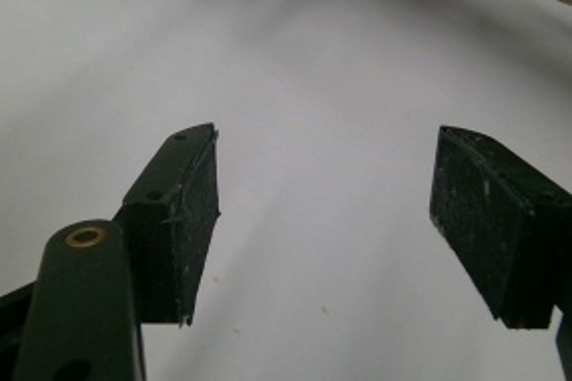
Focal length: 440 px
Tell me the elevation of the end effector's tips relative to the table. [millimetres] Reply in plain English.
The tips are 84 millimeters up.
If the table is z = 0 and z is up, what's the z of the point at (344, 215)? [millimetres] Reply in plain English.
Its height is 0 millimeters.
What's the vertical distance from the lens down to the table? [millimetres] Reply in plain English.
It's 176 millimeters up.
